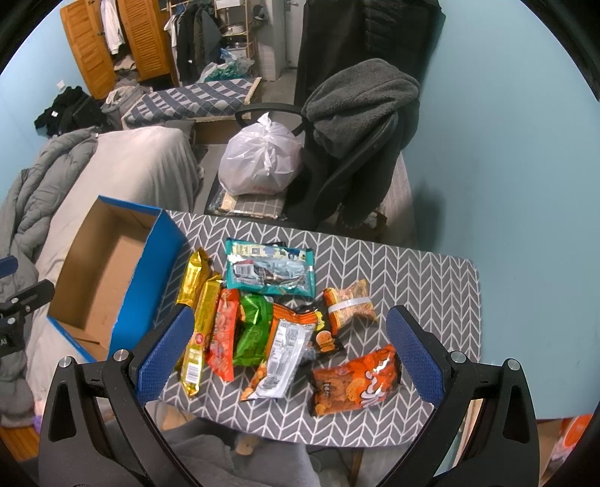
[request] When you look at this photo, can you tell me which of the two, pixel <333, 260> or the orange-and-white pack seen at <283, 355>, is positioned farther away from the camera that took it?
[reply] Pixel <333, 260>
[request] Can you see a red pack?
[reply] Yep
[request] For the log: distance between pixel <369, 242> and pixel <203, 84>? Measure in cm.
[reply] Approximately 178.2 cm
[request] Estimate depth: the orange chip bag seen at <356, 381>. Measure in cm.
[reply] Approximately 28.4 cm
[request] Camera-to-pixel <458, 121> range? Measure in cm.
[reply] Approximately 47.8 cm
